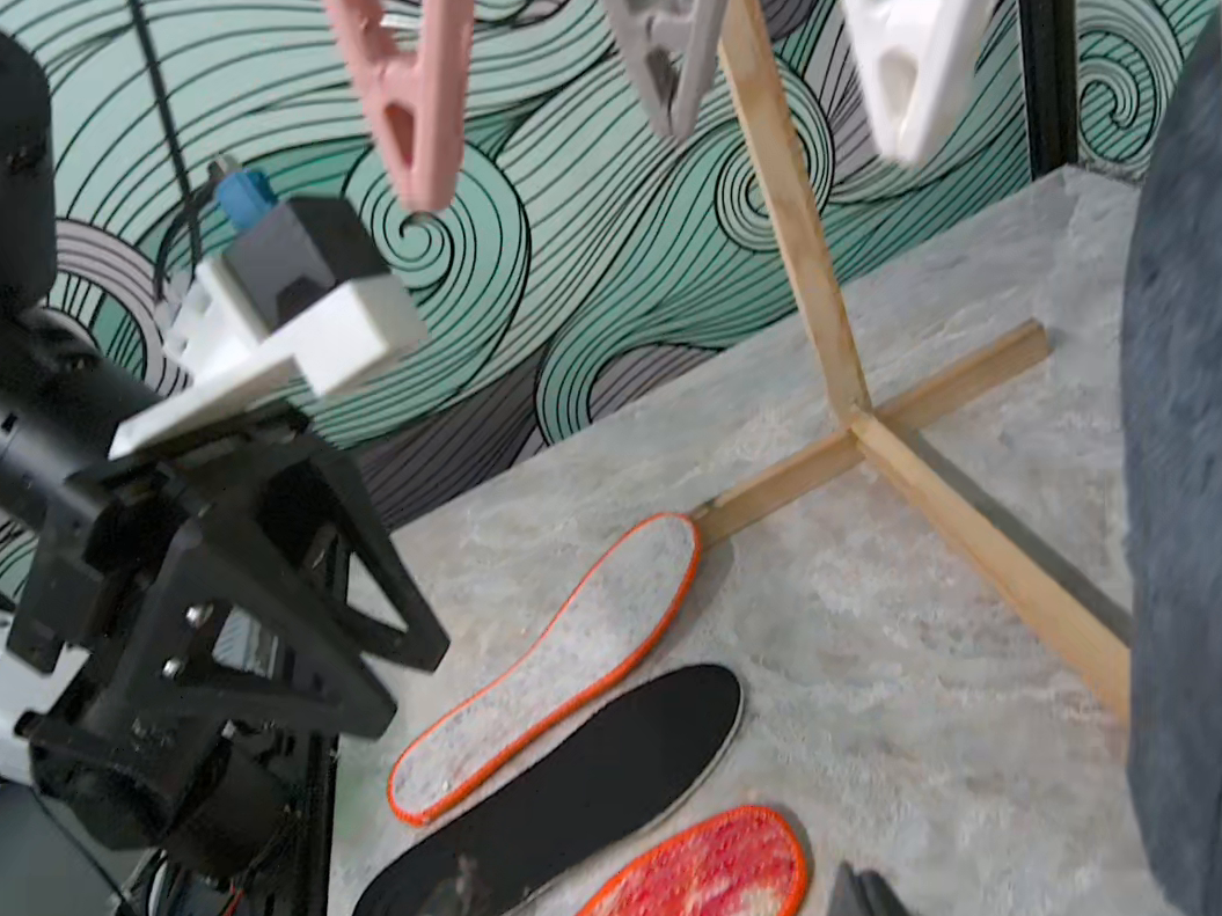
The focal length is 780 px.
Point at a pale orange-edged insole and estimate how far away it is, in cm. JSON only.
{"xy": [626, 599], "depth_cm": 52.8}
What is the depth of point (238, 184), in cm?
22.7
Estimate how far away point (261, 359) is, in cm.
22.4
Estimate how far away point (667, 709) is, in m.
0.449
